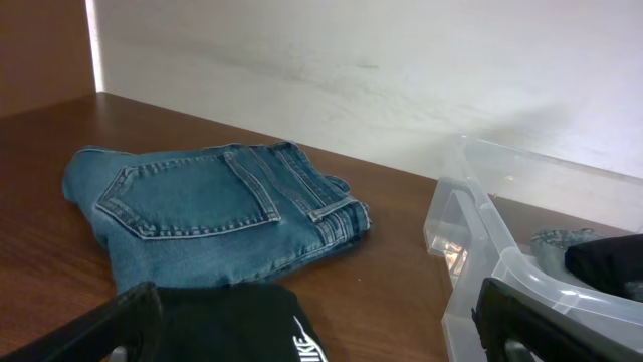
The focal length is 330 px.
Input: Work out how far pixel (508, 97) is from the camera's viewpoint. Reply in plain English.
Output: Somewhere near 536 mm.
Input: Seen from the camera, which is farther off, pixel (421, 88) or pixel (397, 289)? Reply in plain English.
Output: It would be pixel (421, 88).
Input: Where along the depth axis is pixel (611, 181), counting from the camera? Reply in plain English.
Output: The camera is 509 mm from pixel (611, 181).
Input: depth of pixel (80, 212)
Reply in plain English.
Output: Around 361 mm.
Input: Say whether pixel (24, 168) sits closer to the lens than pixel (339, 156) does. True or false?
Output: True.
